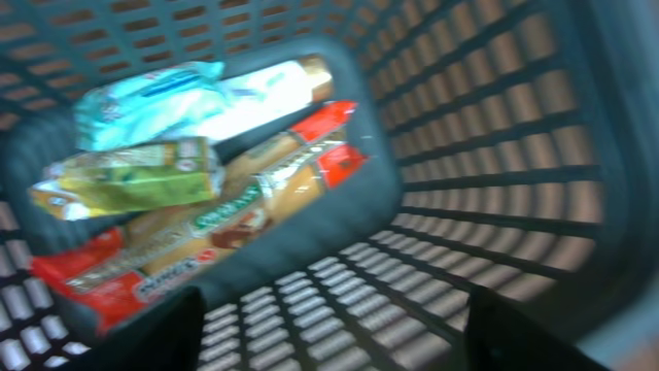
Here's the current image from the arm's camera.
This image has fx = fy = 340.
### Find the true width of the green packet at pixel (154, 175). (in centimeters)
5.2

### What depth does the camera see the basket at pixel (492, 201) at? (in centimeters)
27.2

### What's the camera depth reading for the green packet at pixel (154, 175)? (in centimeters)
26.8

